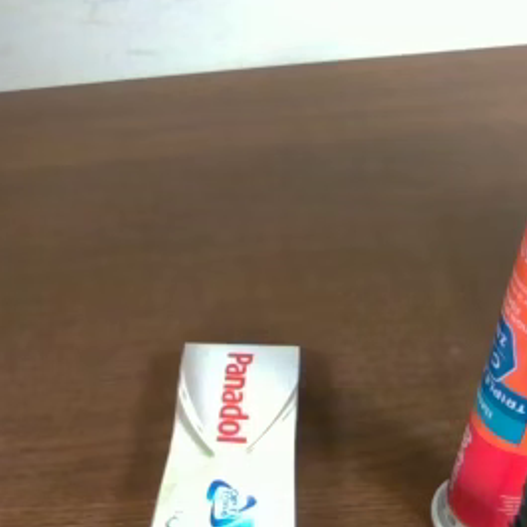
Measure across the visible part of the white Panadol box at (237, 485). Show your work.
Physical span ≈ 4.7 cm
Endpoints: (161, 485), (292, 486)
Apparent span = sqrt((292 - 161)^2 + (486 - 485)^2) = 131 px
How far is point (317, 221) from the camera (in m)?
0.40
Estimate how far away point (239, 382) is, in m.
0.26
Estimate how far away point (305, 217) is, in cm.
39.9
